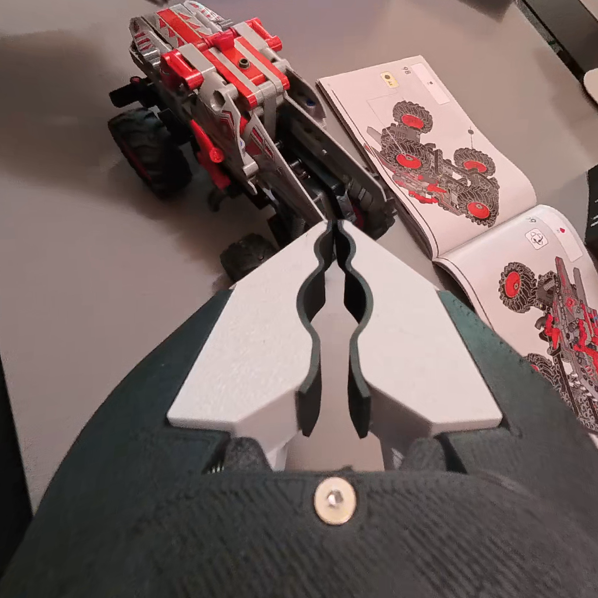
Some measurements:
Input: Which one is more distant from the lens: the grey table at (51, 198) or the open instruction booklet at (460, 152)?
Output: The open instruction booklet is more distant.
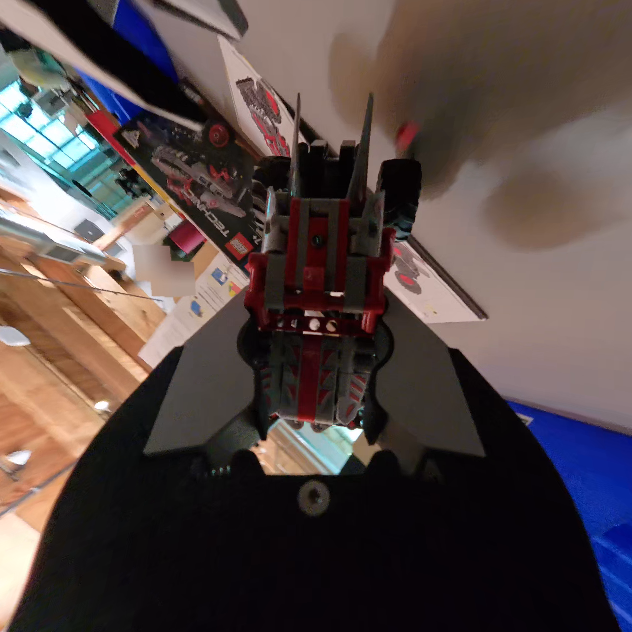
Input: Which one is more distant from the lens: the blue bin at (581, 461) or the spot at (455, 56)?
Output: The blue bin at (581, 461) is more distant.
